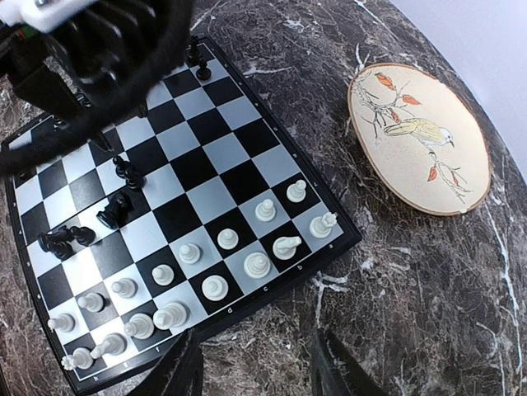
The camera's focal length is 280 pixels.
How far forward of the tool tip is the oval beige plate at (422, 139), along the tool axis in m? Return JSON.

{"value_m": 0.217}

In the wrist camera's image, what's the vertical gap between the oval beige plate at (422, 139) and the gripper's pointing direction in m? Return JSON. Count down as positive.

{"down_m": -0.028}

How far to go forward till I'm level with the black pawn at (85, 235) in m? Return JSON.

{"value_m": 0.104}

